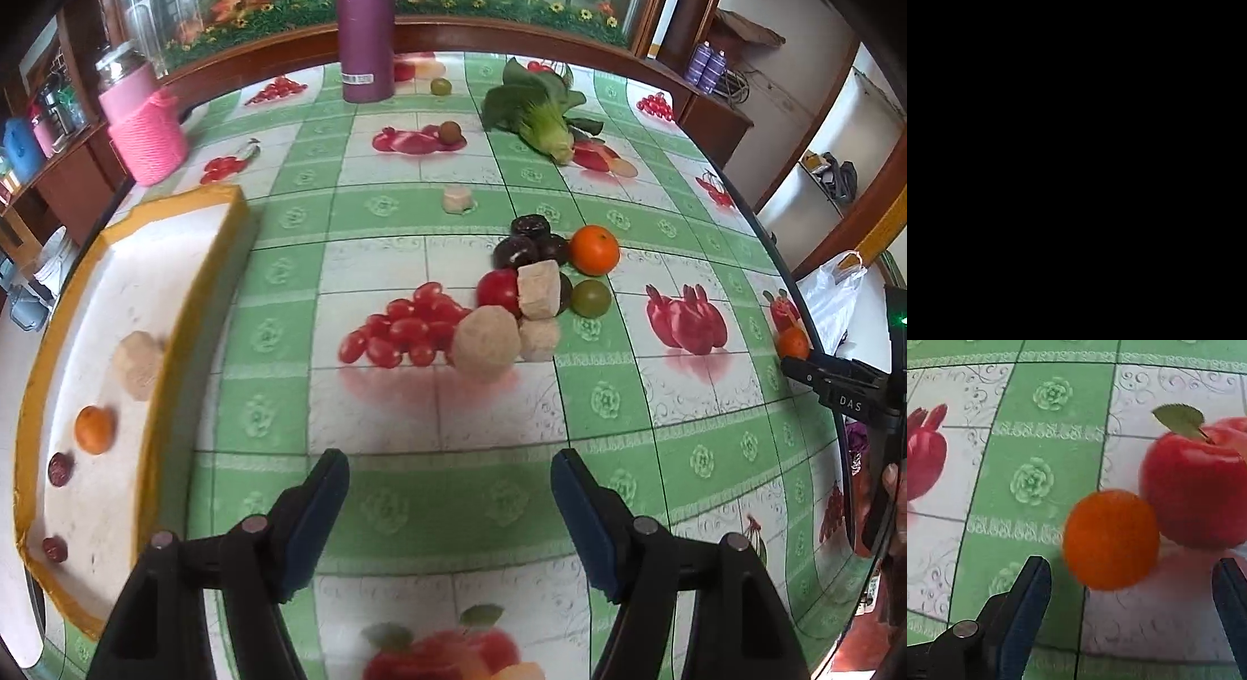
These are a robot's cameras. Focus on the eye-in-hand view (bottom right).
point x=1187, y=411 distance from viewpoint = 15.0 cm
depth of point x=1104, y=674 = 11.8 cm
camera proximity point x=1094, y=399 vs point x=1169, y=514 = point x=1169, y=514
point x=940, y=553 distance from point x=1104, y=674 = 8.7 cm
camera depth of point x=1206, y=369 = 15.7 cm
distance camera to point x=962, y=499 = 15.4 cm
